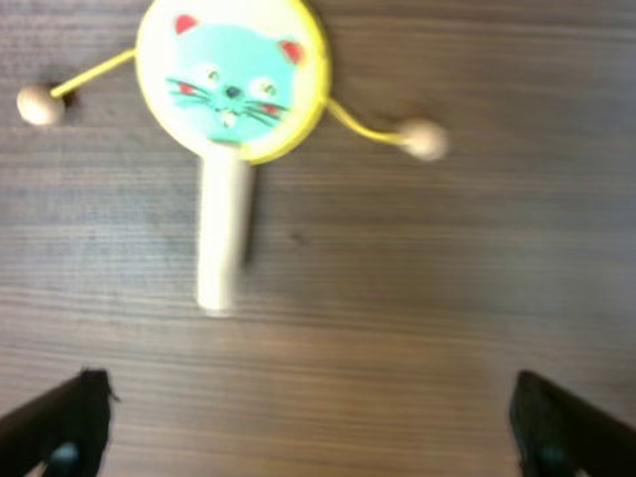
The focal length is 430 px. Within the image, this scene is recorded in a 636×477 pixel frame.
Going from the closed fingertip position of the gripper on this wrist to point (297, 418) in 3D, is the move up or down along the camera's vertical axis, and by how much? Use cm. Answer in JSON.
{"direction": "down", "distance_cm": 5.1}

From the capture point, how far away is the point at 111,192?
0.473 feet

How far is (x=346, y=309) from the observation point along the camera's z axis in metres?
0.170

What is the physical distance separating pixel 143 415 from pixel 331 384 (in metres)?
0.092

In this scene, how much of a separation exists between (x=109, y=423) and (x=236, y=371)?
0.311ft

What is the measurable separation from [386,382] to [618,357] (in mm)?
100

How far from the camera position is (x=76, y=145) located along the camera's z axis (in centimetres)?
13.6

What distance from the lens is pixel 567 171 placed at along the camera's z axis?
141mm

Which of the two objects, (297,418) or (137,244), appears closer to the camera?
(137,244)

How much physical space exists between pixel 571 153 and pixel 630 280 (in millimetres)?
62

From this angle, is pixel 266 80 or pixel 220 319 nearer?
pixel 266 80

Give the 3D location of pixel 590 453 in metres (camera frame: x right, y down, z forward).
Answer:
(0.044, 0.035, 0.069)

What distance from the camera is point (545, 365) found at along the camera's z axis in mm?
186

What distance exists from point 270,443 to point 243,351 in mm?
64

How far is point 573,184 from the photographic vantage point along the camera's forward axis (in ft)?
0.471

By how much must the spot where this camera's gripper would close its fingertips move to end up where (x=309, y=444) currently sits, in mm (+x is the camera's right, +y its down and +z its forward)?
(-2, 69, 119)

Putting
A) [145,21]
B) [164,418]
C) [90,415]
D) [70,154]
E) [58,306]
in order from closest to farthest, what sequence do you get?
[90,415] < [145,21] < [70,154] < [58,306] < [164,418]

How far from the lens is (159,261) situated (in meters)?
0.158

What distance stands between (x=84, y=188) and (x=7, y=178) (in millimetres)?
25

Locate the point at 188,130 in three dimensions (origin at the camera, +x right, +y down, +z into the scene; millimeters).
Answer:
(-37, -31, 123)

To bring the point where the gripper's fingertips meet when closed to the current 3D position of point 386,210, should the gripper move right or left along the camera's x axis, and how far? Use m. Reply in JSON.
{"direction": "right", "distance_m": 0.025}

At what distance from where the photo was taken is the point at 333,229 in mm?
152

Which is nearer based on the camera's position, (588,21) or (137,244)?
(588,21)

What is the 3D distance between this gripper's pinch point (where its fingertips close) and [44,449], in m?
0.050

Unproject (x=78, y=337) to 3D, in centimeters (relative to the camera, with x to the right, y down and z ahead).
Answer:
(-10.0, 4.1, 17.7)

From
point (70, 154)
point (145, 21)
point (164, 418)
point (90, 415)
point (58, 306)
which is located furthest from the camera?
point (164, 418)

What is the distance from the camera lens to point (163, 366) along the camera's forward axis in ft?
0.610
